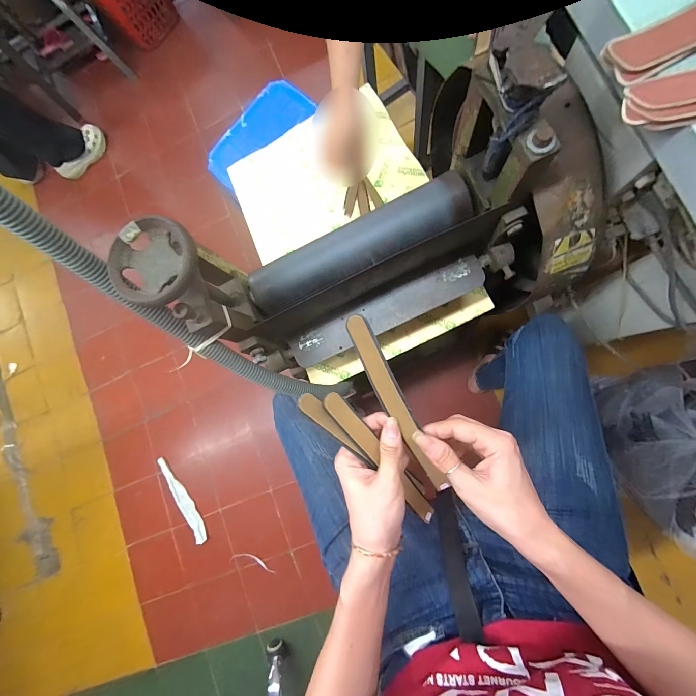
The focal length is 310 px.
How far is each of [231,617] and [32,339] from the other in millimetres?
1287

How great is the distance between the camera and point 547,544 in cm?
24.3

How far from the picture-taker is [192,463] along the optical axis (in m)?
1.124

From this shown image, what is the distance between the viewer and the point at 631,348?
85.6 cm

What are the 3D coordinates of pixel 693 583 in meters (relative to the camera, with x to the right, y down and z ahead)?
(0.944, 0.644, 0.857)

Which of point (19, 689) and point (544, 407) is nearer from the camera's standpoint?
point (544, 407)

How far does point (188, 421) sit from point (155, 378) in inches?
8.82

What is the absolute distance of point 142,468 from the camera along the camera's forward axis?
113.8cm

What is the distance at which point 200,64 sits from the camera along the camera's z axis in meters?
1.231

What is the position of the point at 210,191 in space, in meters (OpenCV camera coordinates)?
(-0.580, -0.664, 1.326)

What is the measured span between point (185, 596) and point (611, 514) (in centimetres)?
130.5

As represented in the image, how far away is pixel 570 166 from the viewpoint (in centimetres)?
33.1

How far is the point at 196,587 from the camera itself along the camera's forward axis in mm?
1088

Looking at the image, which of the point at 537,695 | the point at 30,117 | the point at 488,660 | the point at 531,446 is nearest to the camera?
the point at 537,695

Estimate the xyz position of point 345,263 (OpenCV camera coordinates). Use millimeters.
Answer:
(-3, -109, 406)

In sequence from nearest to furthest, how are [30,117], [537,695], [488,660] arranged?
[537,695] → [488,660] → [30,117]

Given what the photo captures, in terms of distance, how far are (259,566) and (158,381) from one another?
751mm

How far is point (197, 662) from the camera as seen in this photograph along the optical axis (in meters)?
1.076

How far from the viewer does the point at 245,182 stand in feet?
2.094

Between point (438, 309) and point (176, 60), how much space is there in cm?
151.0

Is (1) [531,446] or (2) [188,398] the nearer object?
(1) [531,446]

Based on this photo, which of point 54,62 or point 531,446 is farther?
point 54,62

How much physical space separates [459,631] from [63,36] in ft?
6.884
